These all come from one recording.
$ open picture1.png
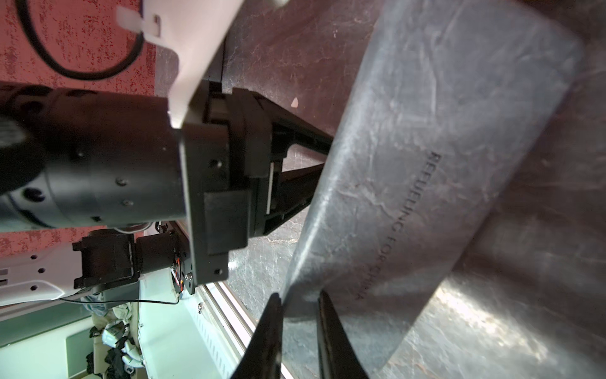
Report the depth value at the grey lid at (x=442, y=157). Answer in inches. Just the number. 2.8
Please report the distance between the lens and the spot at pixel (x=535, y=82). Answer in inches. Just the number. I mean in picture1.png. 2.5
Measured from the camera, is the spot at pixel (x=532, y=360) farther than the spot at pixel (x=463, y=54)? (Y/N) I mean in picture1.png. Y
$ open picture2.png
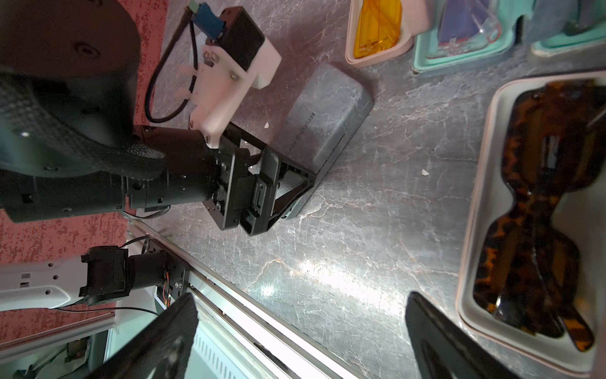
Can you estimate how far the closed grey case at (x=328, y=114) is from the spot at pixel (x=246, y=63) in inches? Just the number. 3.6
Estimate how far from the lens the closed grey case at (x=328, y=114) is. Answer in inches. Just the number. 8.5
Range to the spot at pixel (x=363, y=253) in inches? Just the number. 8.5
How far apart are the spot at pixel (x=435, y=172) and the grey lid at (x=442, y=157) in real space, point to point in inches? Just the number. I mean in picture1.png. 0.2
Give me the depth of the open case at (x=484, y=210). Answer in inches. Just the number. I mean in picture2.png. 6.4
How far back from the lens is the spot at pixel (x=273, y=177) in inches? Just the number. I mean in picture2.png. 6.7
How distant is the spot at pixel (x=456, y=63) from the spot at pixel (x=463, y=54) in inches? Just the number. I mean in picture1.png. 0.1
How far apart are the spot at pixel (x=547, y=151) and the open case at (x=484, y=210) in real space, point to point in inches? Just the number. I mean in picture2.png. 2.0
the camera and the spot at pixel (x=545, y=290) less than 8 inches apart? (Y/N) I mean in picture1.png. Y
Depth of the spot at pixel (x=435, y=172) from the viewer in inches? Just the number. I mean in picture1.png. 2.9
